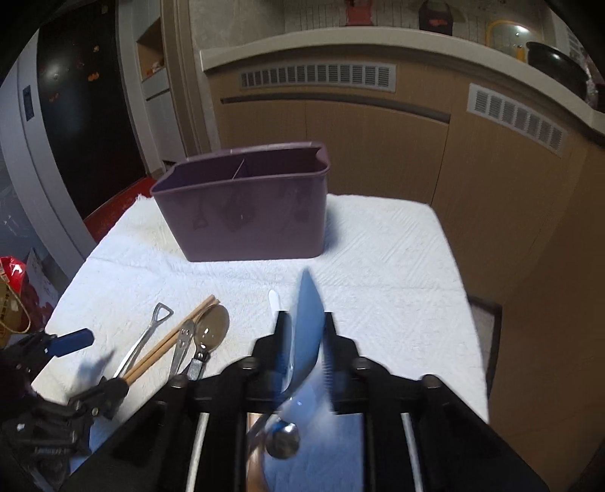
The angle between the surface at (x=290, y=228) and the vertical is 0 deg.
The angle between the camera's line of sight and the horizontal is 43 deg.
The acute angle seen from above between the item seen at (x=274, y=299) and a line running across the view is 77 deg.
